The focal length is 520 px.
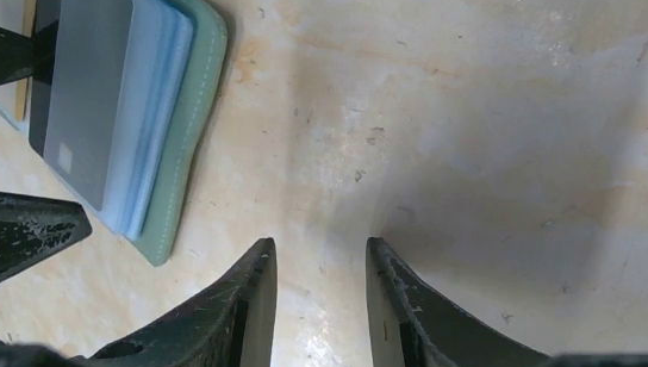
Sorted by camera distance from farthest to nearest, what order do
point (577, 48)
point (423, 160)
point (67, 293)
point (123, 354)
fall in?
1. point (67, 293)
2. point (423, 160)
3. point (577, 48)
4. point (123, 354)

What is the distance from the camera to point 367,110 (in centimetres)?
14.0

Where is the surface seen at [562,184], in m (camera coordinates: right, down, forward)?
(0.056, 0.000, 0.118)

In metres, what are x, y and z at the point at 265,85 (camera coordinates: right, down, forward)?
(-0.018, -0.030, 0.158)

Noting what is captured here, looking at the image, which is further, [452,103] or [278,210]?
[278,210]

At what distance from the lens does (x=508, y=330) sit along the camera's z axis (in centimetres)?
13.6

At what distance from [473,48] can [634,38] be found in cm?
3.3

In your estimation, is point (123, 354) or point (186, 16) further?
point (186, 16)

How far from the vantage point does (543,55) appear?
0.112m

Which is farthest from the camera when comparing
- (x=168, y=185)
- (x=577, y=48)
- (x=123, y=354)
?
(x=168, y=185)

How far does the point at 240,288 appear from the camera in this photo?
4.03 inches

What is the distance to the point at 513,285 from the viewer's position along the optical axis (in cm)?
13.2

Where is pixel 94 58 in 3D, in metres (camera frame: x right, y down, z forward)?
(-0.081, -0.044, 0.184)

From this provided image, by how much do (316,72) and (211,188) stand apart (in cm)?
6.3

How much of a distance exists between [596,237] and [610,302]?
1.6 cm

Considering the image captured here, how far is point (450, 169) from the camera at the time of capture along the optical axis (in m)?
0.132

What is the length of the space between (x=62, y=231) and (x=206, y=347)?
0.311 ft

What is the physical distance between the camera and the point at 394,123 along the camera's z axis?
0.137 m

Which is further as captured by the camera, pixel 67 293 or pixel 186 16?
pixel 67 293

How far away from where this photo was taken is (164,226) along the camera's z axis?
192 millimetres

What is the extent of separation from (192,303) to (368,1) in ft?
0.280

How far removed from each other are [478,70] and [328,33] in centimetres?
4.3

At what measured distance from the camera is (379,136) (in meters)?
0.141
